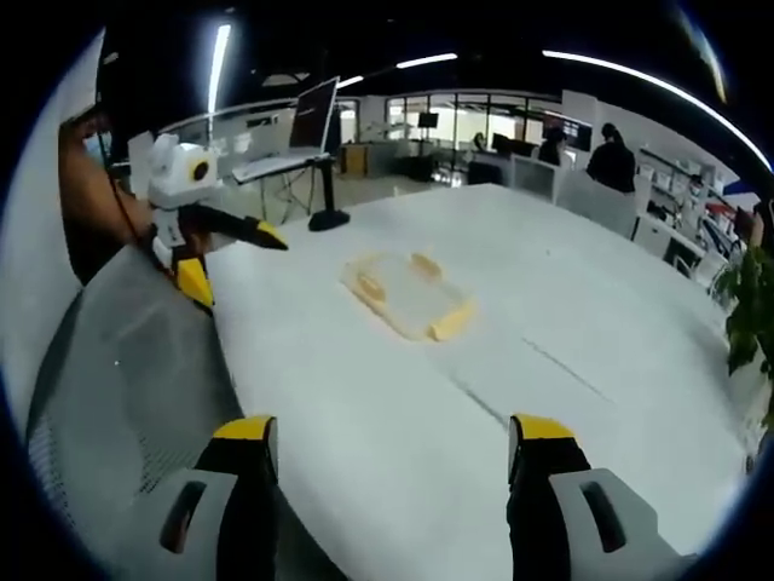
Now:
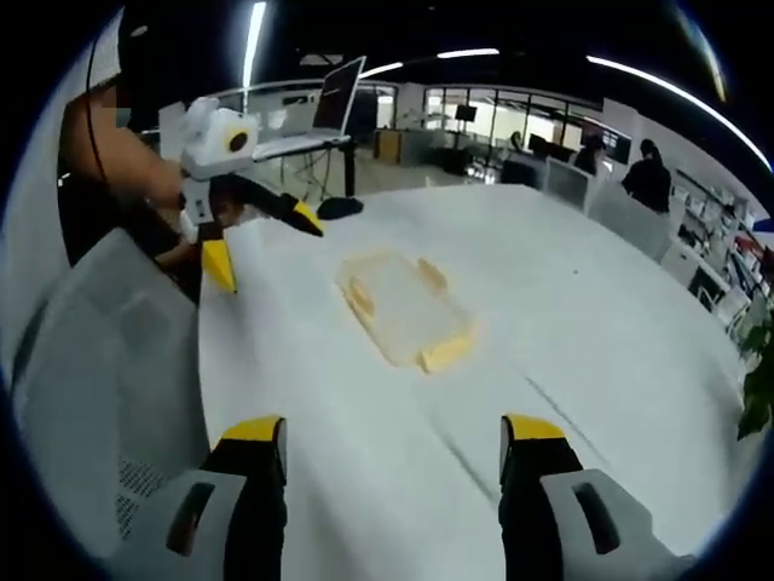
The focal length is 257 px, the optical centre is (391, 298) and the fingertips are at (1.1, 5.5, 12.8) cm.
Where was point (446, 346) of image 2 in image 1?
[450, 318]
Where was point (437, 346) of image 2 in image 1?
[442, 319]
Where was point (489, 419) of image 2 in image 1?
[498, 372]
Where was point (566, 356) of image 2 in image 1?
[555, 321]
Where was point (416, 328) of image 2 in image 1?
[421, 308]
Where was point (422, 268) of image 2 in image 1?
[416, 261]
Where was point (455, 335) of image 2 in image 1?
[455, 311]
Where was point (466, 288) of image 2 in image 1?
[459, 274]
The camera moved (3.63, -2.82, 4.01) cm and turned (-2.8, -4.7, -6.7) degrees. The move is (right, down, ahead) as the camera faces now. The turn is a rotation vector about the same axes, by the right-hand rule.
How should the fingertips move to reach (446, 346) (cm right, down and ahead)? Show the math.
Match in image 1: (450, 318)
Lens distortion: small
With the camera's turn undone = (450, 318) rotated by (2.8, 4.7, 6.7) degrees = (470, 314)
Shift in y = 314 - 346 = -32 px
Pixels from centre = 314 - 298 = 16 px
Depth = (focal length * move down - pixels from centre * move ahead) / shift = (257 * (-2.82) - 16 * 4.01) / (-32) = (-724.74 - 64.16) / (-32) = -788.9 / (-32) = 24.7 cm
Right of the camera: about 5.5 cm
Down from the camera: about 4.8 cm
From the fingertips = (right, down, depth) - fingertips = (5.5, 4.8, 24.7) - (1.1, 5.5, 12.8) = (4.4, -0.7, 11.9) cm
If I closed now, would that point be between the fingertips? no
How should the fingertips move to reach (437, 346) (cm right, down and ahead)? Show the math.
Match in image 1: (442, 319)
Lens distortion: small
With the camera's turn undone = (442, 319) rotated by (2.8, 4.7, 6.7) degrees = (462, 314)
Shift in y = 314 - 346 = -32 px
Pixels from centre = 314 - 298 = 16 px
Depth = (focal length * move down - pixels from centre * move ahead) / shift = (257 * (-2.82) - 16 * 4.01) / (-32) = (-724.74 - 64.16) / (-32) = -788.9 / (-32) = 24.7 cm
Right of the camera: about 4.5 cm
Down from the camera: about 4.8 cm
From the fingertips = (right, down, depth) - fingertips = (4.5, 4.8, 24.7) - (1.1, 5.5, 12.8) = (3.4, -0.7, 11.9) cm
If I closed now, would that point be between the fingertips? no
